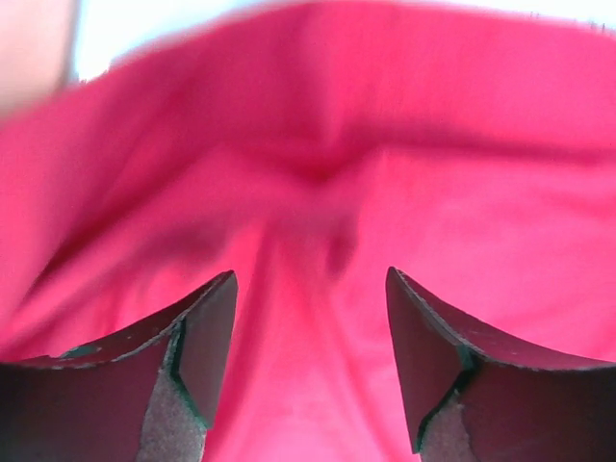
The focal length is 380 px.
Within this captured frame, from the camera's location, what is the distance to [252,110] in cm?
14.6

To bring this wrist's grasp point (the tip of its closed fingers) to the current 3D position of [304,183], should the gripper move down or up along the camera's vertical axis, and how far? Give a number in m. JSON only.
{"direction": "up", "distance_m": 0.040}

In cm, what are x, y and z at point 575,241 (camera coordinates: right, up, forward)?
(16.6, -0.5, 23.6)

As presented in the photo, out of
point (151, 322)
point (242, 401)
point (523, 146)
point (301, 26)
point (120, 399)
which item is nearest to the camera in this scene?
point (120, 399)

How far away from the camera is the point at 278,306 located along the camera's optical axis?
195 mm

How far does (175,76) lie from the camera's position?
0.435 feet

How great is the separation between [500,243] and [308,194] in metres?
0.123

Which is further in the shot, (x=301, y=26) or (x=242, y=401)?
(x=242, y=401)

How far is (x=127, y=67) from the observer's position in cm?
12.6

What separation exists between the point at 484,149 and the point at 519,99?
0.027 metres

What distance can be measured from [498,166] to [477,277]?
71 mm

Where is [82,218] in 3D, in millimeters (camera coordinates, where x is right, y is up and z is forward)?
(-92, 6, 149)

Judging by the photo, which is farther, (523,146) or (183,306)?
(523,146)

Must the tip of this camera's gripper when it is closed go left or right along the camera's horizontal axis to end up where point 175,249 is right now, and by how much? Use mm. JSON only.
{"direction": "left", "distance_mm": 59}

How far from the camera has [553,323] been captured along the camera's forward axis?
276mm

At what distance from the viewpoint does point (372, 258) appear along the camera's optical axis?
0.641 feet

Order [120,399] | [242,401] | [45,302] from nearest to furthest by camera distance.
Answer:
[120,399] < [45,302] < [242,401]

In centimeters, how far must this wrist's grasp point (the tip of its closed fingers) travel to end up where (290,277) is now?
4.0

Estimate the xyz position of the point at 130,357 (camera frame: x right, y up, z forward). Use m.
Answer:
(-0.034, -0.023, 0.069)

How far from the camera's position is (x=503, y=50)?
0.161m

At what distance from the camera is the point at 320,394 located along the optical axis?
9.43 inches

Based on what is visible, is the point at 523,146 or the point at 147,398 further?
the point at 523,146

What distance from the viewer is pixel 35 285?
0.155m

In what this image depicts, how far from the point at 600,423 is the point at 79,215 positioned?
0.166 m

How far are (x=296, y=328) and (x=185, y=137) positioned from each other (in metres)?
0.116

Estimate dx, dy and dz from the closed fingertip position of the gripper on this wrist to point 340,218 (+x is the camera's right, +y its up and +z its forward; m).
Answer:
(0.014, 0.025, 0.031)

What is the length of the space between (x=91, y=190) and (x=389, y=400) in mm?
229
